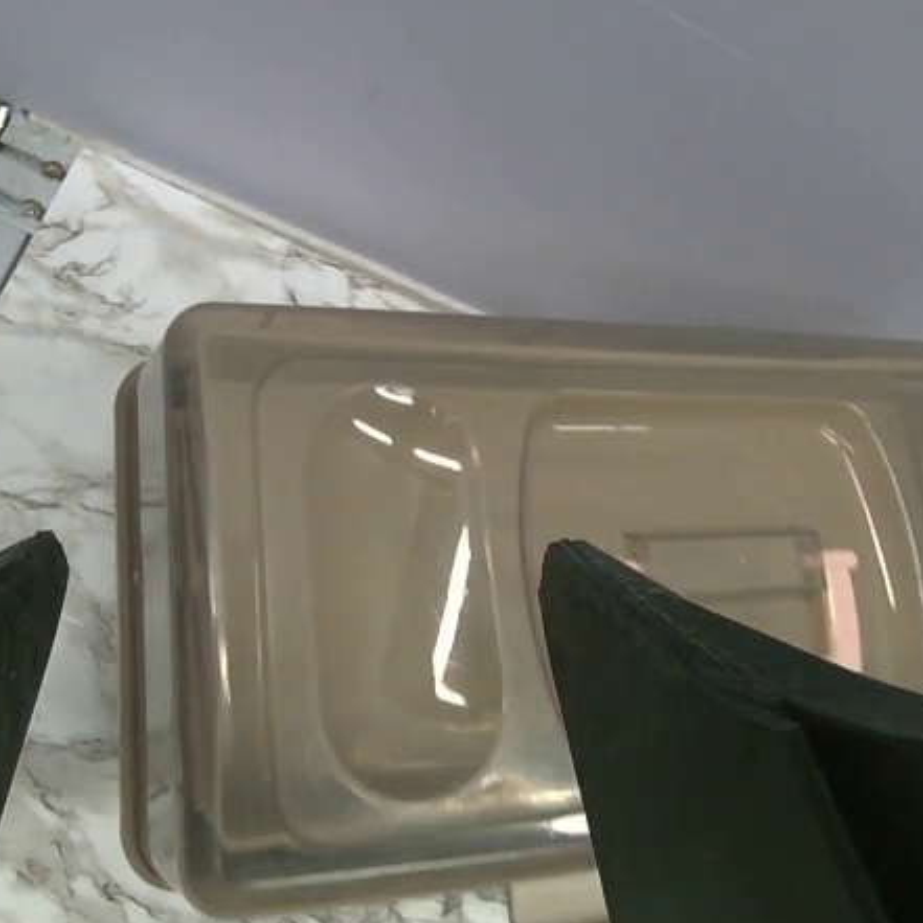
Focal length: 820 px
Is the lid at (398, 572) left or right of the robot hand?
right
How far is the lid at (398, 572) in front of your fingers, counting only the direction they point, in mm? Digits only.
58
